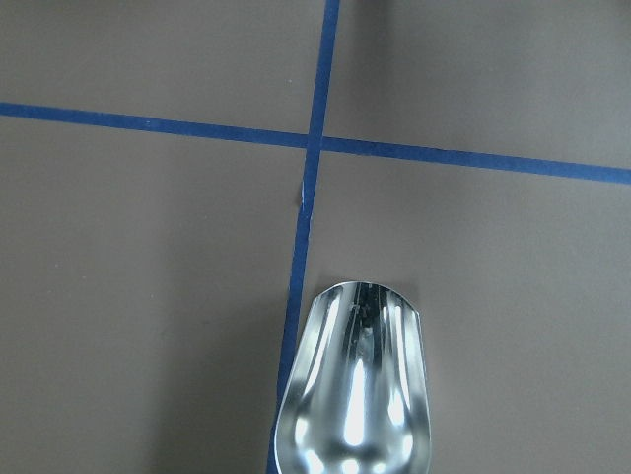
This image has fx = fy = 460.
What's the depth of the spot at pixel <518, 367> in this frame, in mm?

315 mm, roughly.

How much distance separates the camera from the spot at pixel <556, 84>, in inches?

About 12 in from the camera.

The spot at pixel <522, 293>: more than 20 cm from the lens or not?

Yep.

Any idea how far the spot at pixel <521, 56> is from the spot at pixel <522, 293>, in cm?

Just about 16 cm.

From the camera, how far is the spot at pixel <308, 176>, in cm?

That's 33 cm.

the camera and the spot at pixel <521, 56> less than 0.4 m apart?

Yep.

